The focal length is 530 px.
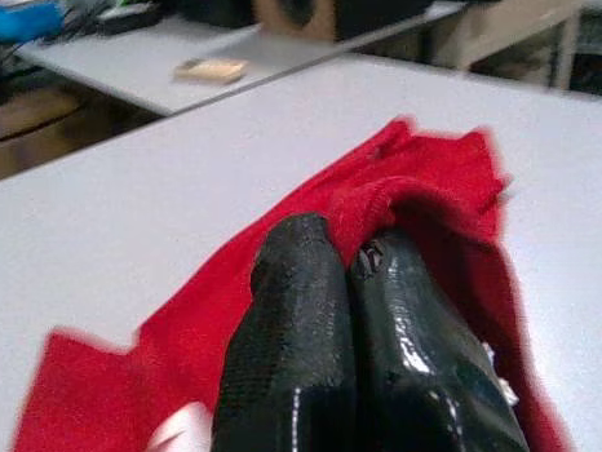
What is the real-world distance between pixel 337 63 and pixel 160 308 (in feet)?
1.893

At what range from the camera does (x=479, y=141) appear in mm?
516

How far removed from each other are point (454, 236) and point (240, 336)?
3.8 centimetres

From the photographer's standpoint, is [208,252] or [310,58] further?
[310,58]

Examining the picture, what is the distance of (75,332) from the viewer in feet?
1.188

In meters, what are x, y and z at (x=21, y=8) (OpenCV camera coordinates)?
(-0.637, -0.495, 1.152)

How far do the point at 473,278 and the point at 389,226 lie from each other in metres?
0.016

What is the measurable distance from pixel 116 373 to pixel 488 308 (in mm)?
275

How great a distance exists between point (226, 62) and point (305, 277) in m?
0.866

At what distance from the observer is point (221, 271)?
378 mm

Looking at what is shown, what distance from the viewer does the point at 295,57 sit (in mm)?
856

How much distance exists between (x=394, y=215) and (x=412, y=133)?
514 millimetres

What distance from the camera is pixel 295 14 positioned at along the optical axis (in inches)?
36.44

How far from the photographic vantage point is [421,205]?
8.2cm

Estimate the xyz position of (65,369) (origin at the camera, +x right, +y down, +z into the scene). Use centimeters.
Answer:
(-14.4, 8.8, 32.1)

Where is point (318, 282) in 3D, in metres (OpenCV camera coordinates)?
(0.002, 0.007, 0.069)

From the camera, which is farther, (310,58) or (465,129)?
(310,58)

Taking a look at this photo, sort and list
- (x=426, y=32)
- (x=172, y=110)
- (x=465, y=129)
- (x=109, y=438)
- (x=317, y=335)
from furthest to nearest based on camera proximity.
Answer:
(x=426, y=32), (x=172, y=110), (x=465, y=129), (x=109, y=438), (x=317, y=335)

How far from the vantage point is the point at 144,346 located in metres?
0.333

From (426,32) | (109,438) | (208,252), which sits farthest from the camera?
(426,32)

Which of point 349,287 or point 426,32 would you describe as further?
point 426,32

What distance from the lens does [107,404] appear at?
293 mm

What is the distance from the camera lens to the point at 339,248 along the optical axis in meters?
0.079
